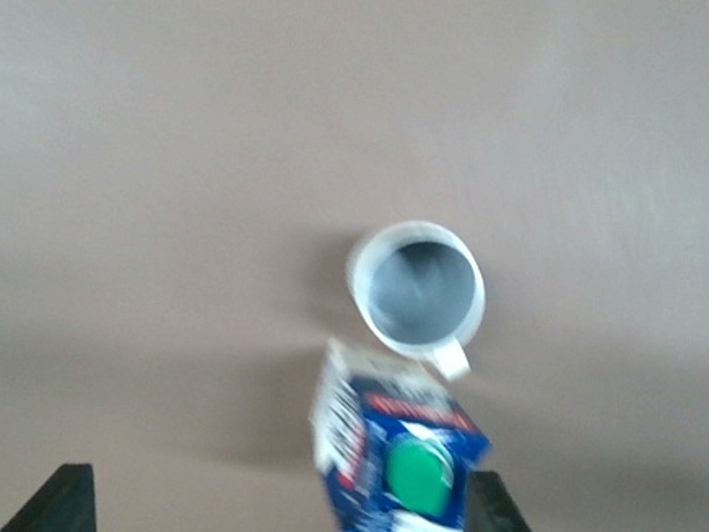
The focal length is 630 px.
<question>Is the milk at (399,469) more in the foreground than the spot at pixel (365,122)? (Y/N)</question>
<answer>Y.</answer>
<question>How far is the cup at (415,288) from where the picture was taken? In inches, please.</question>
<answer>20.1in.</answer>
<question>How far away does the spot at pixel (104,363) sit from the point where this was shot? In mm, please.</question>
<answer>489mm.</answer>
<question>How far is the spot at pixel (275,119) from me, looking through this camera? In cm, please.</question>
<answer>48.8cm.</answer>
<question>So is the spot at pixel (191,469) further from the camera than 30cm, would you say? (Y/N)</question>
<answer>Y.</answer>
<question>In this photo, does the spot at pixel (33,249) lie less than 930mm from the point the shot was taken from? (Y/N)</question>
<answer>Y.</answer>
